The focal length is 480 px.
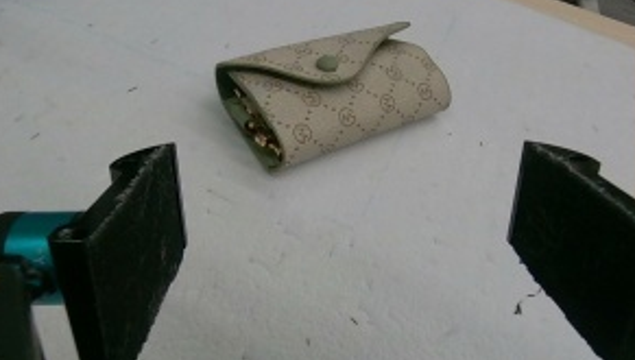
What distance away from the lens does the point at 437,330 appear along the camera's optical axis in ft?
0.581

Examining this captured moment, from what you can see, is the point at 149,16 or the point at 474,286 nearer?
the point at 474,286

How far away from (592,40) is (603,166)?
130 mm

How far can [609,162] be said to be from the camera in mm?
255

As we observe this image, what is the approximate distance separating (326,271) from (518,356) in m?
0.078

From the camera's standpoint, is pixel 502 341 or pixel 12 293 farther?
pixel 502 341

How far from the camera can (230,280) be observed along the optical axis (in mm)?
179

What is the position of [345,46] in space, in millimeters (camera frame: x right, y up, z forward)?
(14, 65, 234)

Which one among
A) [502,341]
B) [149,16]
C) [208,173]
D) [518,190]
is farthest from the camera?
[149,16]

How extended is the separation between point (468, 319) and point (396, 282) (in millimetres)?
31

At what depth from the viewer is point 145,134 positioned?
22.0cm

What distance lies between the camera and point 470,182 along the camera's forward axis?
0.230 metres

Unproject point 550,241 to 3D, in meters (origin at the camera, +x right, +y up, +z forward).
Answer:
(0.048, -0.013, 0.097)

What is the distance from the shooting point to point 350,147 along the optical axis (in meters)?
0.234

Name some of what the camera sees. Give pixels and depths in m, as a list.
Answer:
- beige patterned key pouch (339, 94): 0.218 m

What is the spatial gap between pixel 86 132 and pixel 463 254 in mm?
177

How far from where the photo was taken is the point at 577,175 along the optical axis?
0.296ft

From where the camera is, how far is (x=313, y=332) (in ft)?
0.557
